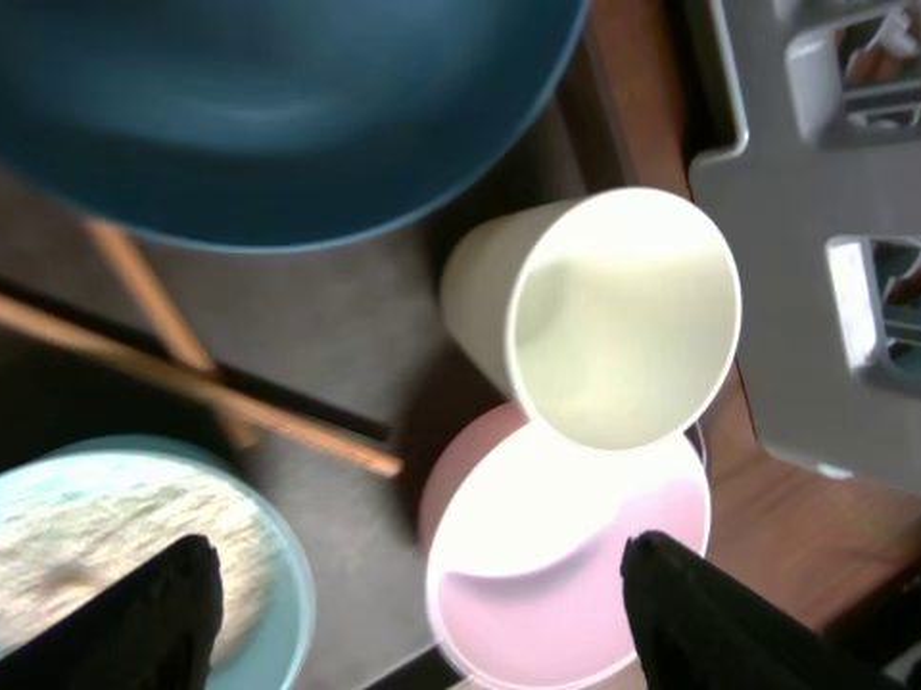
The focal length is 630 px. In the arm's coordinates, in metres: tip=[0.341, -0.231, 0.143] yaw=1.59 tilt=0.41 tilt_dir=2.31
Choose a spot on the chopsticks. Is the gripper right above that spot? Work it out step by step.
Chopsticks: pixel (89, 345)
Where the gripper would land: (292, 364)
Offset right in the image ≈ -0.067 m
Offset up in the image ≈ 0.010 m
Image right, in the arm's axes = (cos(yaw), sin(yaw)) = (cos(1.59), sin(1.59)) = (-0.019, 1.000)
Image up, in the arm's axes = (-sin(yaw), cos(yaw)) = (-1.000, -0.019)
Move = offset right · image right + offset up · image up = -0.067 · (-0.019, 1.000) + 0.010 · (-1.000, -0.019) = (-0.009, -0.067) m
New position = tip + move = (0.341, -0.231) + (-0.009, -0.067) = (0.332, -0.298) m
Distance to move = √((-0.009)² + (-0.067)²) = 0.068 m
Lined up (within 0.02 m)? 0.068 ≥ 0.02, so no
